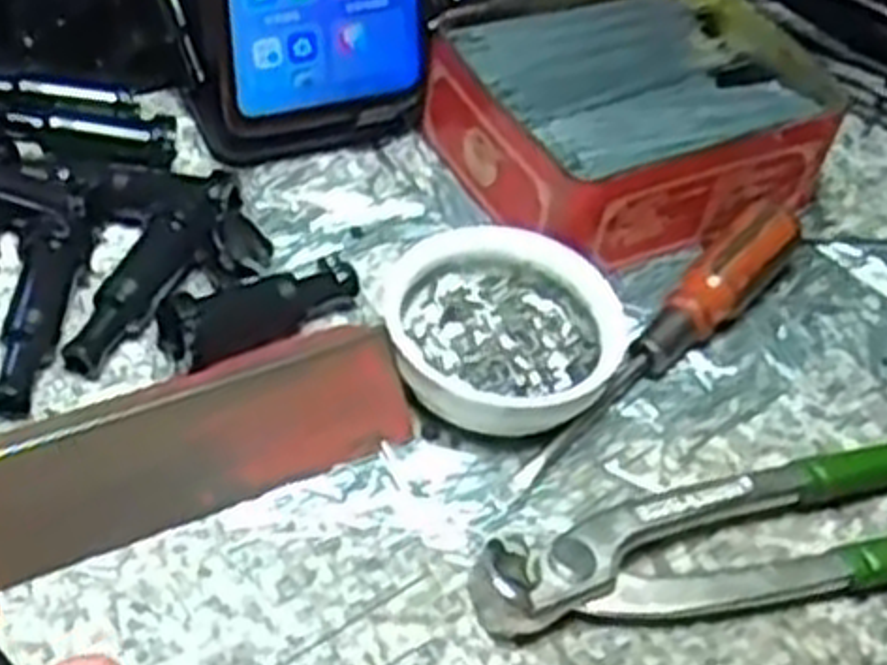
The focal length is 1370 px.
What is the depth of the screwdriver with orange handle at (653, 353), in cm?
43.0
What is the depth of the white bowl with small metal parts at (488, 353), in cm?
42.7
